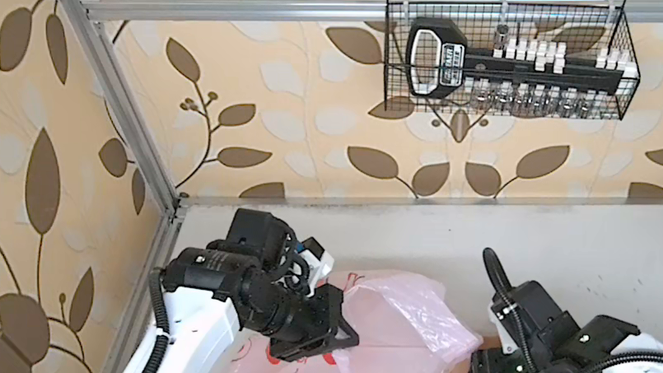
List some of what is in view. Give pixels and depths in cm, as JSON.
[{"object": "black socket tool set", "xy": [514, 72], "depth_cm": 85.7}]
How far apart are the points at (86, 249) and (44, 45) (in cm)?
31.1
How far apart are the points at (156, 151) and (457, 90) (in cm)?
63.0
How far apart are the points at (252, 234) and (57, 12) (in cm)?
57.7
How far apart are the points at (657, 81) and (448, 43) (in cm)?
43.2
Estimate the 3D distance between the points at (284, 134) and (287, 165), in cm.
7.3
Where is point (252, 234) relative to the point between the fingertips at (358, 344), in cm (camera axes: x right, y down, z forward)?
-9.8, -13.6, -14.3
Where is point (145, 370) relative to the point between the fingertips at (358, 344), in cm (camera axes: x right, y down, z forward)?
-14.0, -2.0, -30.1
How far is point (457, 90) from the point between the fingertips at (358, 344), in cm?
39.6
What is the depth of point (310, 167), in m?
1.197
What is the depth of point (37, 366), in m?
0.865
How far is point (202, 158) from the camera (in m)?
1.193
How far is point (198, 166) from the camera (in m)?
1.213
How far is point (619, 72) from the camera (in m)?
0.840
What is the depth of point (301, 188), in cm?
123.6
